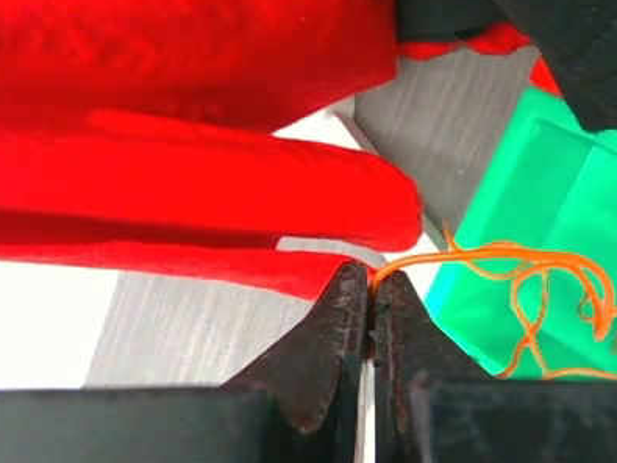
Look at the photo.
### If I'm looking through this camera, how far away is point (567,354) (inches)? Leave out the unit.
13.0

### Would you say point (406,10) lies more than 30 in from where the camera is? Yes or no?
No

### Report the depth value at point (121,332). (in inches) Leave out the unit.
23.6

